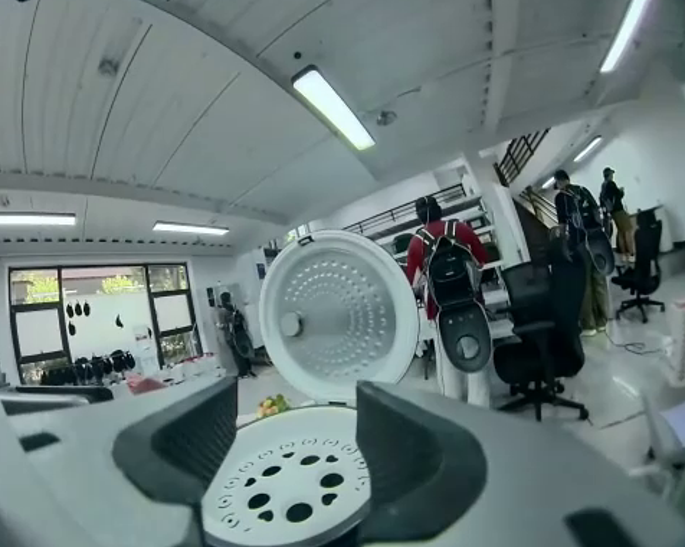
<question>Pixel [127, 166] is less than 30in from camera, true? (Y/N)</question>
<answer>N.</answer>
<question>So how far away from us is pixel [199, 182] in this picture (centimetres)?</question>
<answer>It's about 222.3cm away.</answer>
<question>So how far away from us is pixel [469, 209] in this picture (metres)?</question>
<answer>It's 2.902m away.</answer>
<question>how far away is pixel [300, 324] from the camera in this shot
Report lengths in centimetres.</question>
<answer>34.8cm, roughly.</answer>
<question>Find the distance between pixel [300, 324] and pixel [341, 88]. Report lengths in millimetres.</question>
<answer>Somewhere around 2210mm.</answer>
